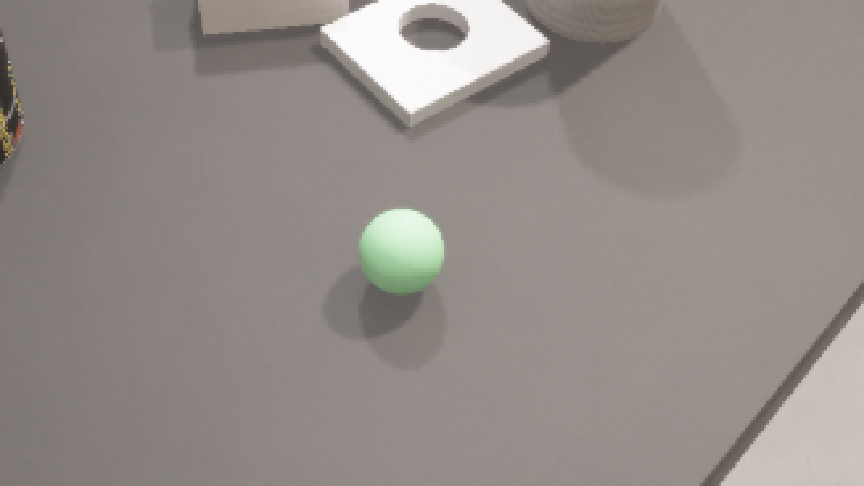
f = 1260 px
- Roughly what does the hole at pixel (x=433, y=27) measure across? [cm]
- 3 centimetres
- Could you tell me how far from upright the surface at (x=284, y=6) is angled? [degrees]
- 0°
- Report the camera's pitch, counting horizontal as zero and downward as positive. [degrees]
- 50°
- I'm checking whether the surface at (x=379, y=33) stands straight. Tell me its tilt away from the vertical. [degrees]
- 90°
